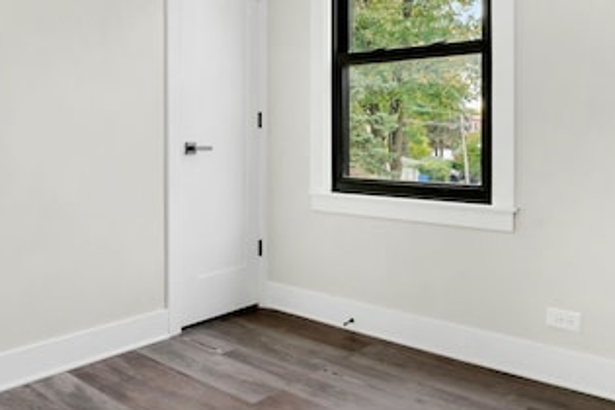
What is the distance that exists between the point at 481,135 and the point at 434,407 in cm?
132

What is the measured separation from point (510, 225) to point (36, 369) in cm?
231

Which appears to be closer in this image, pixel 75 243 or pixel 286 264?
pixel 75 243

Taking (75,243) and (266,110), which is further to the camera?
(266,110)

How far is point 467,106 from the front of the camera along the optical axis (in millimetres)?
3223

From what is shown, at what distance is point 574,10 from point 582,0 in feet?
0.16

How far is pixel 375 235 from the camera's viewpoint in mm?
3514

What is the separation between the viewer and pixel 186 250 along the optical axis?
3416 mm

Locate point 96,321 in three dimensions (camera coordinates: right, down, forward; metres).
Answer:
(-1.06, 0.58, 2.95)

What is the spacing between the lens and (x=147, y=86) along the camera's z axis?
3.07m

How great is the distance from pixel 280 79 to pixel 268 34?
12.1 inches

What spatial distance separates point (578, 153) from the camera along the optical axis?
9.49 ft

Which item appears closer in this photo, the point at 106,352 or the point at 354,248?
the point at 106,352

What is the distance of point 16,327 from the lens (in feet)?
8.51

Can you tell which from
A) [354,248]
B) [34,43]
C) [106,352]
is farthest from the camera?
[354,248]

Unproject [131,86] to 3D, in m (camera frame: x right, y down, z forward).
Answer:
(-0.92, -0.61, 2.98)

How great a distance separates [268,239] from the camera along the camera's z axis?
3952mm

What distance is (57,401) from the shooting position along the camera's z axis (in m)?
2.49

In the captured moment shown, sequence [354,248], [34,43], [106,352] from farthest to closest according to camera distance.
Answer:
[354,248], [106,352], [34,43]

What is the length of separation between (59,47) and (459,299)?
7.64ft

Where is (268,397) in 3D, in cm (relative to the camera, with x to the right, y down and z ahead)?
(-19, 82, 270)

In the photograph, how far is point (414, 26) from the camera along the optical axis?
3336 millimetres

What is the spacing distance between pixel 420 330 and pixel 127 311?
5.02ft
